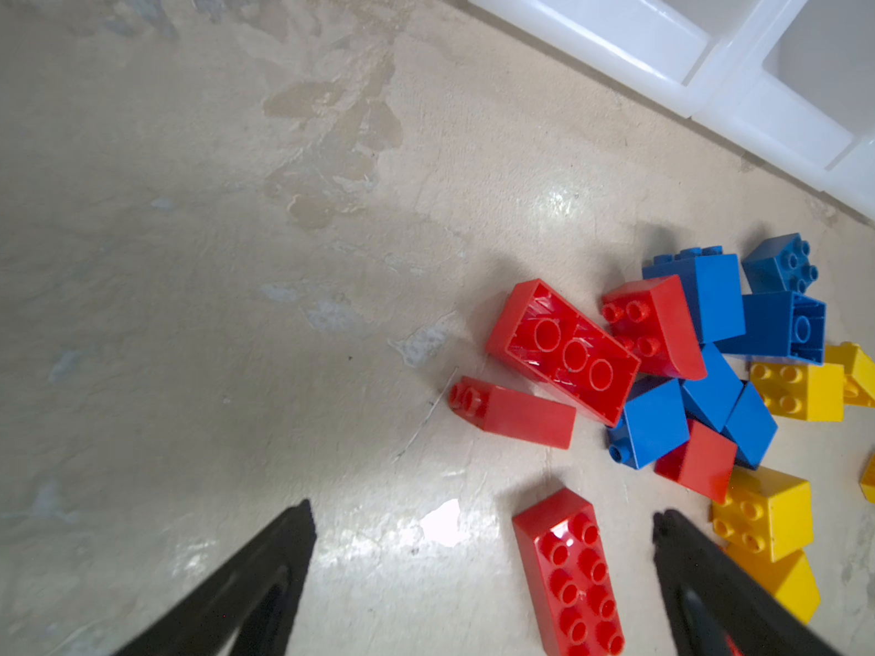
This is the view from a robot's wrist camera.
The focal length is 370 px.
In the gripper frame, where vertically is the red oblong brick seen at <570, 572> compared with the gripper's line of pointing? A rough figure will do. Go 0.07 m down.
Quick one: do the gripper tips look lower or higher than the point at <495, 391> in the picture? In the picture, the gripper tips appear lower than the point at <495, 391>.
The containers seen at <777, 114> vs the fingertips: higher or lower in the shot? In the shot, the containers seen at <777, 114> appears higher than the fingertips.
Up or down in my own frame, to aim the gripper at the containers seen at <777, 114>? Move the gripper up.
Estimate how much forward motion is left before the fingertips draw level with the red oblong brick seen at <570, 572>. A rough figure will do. Still 0.03 m.
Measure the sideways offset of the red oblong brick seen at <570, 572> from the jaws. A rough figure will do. Looks like 0.04 m to the right.
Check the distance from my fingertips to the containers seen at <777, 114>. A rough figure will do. The containers seen at <777, 114> are 0.23 m away.
